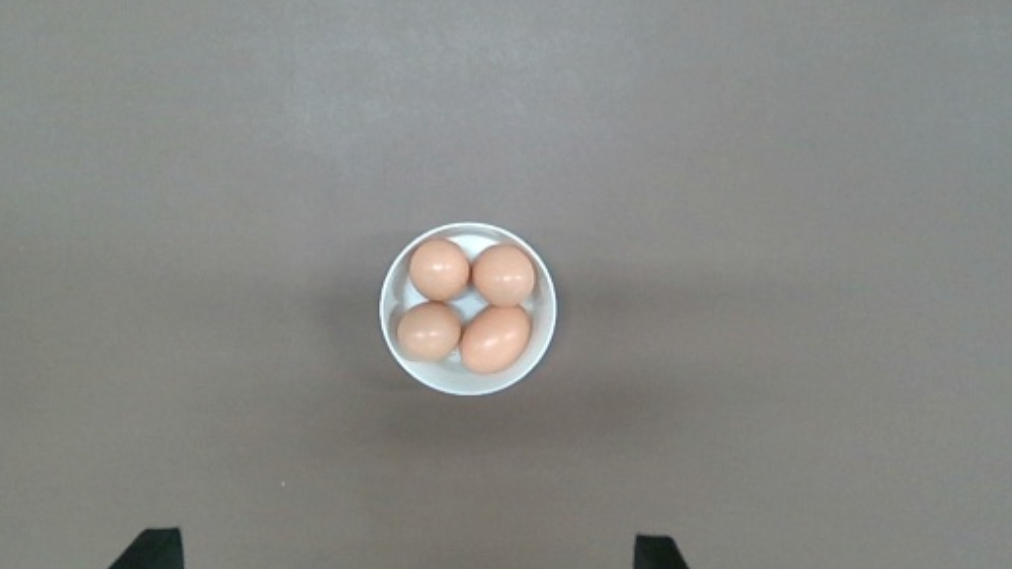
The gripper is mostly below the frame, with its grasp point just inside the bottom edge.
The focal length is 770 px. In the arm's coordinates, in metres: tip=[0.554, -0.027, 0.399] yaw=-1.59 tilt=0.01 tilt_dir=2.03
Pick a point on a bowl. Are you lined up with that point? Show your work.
Bowl: at (465, 309)
Going straight down, the gripper lands at: (450, 297)
Gap right in the image ≈ 0.009 m
Gap up in the image ≈ -0.012 m
Image right, in the arm's axes = (cos(yaw), sin(yaw)) = (cos(-1.59), sin(-1.59)) = (-0.019, -1.000)
Image up, in the arm's axes = (-sin(yaw), cos(yaw)) = (1.000, -0.019)
Move = gap right · image right + gap up · image up = 0.009 · (-0.019, -1.000) + (-0.012) · (1.000, -0.019) = (-0.012, -0.009) m
New position = tip + move = (0.554, -0.027) + (-0.012, -0.009) = (0.542, -0.036) m
Length of the move = √((-0.012)² + (-0.009)²) = 0.015 m
Lined up (within 0.02 m)? 0.015 < 0.02, so yes
